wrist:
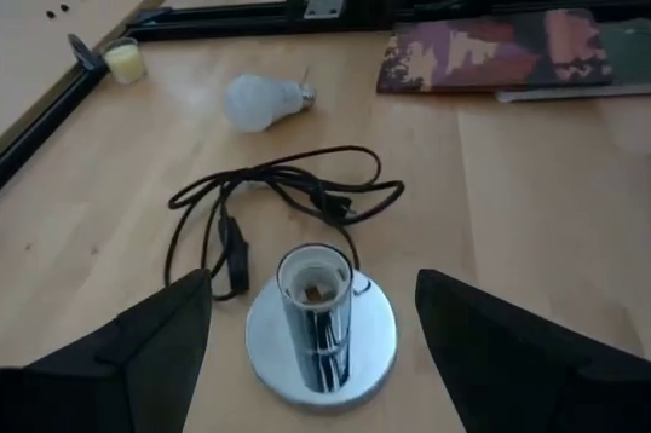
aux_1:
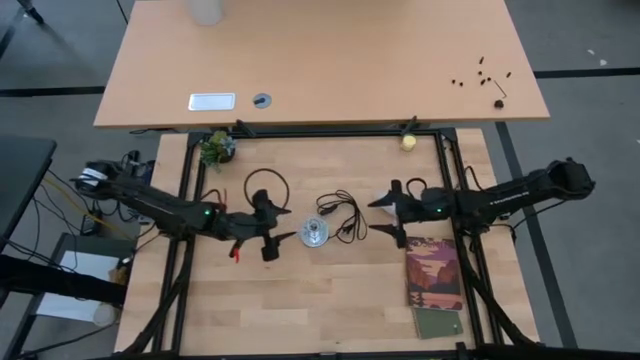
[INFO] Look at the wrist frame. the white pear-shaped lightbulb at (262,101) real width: 4.6 cm
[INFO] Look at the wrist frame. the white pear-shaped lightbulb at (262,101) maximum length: 9.8 cm
